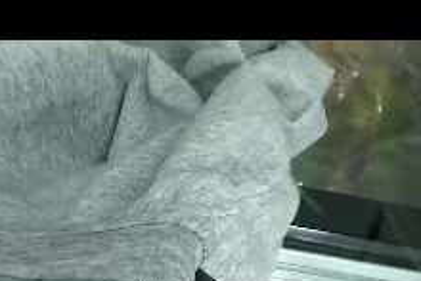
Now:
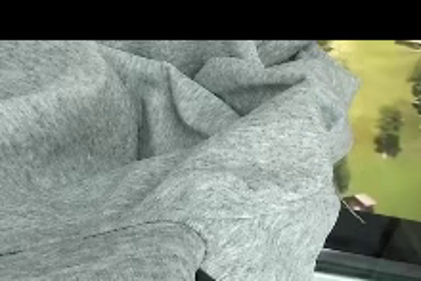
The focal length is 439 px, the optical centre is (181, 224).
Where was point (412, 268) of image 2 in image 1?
[386, 248]
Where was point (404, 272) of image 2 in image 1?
[379, 252]
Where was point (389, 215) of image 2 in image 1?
[366, 197]
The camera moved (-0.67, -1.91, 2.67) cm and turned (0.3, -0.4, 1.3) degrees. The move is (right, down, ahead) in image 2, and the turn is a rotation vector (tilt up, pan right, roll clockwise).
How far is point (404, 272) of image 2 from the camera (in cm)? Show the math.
Match in image 1: (379, 252)
Lens distortion: small
Corrected for the turn = (379, 252) rotated by (-0.3, 0.4, -1.3) degrees = (383, 250)
Disparity in y = 250 - 272 = -22 px
Pixels from centre = 250 - 224 = 26 px
Depth = (focal length * move down - pixels from centre * move ahead) / disparity = (439 * (-1.91) - 26 * 2.67) / (-22) = (-838.49 - 69.42) / (-22) = -907.91 / (-22) = 41.3 cm
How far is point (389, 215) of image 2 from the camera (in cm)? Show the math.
Match in image 1: (366, 197)
Lens distortion: small
Corrected for the turn = (366, 197) rotated by (-0.3, 0.4, -1.3) degrees = (369, 195)
Disparity in x = 369 - 389 = -20 px
Pixels from centre = 369 - 181 = 188 px
Depth = (focal length * move right - pixels from centre * move ahead) / disparity = (439 * (-0.67) - 188 * 2.67) / (-20) = (-294.13 - 501.96) / (-20) = -796.09 / (-20) = 39.8 cm
